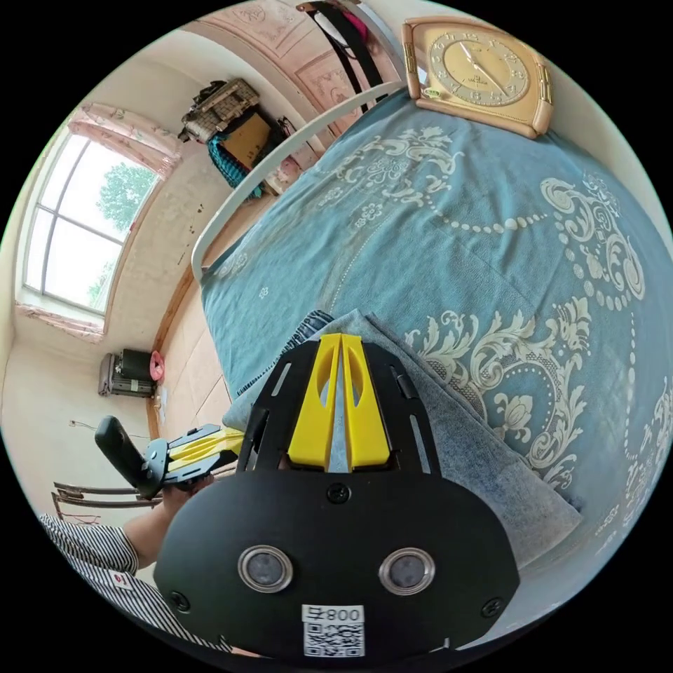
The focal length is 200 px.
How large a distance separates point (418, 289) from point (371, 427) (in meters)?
0.21

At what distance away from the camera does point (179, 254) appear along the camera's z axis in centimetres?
197.3

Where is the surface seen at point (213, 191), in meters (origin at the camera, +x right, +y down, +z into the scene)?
(-1.528, -1.815, 1.674)

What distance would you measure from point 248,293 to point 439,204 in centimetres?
40.4

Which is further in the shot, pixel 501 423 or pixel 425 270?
pixel 425 270

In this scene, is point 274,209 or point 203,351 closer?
point 274,209

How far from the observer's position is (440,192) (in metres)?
0.24

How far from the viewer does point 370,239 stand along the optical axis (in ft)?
0.94

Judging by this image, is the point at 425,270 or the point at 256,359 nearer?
the point at 425,270

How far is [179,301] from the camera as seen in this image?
2.40 metres

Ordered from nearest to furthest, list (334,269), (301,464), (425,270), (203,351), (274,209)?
(301,464), (425,270), (334,269), (274,209), (203,351)

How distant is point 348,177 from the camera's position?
1.134ft

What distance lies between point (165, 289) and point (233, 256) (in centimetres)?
284.3

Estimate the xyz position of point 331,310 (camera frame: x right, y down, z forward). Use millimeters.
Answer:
(-12, -47, 290)

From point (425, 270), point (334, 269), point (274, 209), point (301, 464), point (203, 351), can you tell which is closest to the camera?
point (301, 464)

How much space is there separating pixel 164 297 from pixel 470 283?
3.48m

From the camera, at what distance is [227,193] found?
1797 mm

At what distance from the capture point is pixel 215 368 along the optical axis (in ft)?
4.97

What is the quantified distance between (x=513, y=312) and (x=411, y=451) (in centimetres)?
22.3

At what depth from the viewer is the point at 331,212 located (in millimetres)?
341

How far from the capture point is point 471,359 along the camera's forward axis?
0.19 m

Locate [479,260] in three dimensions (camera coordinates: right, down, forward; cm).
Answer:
(17.9, -10.5, 20.4)

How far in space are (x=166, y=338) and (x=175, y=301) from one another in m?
0.67
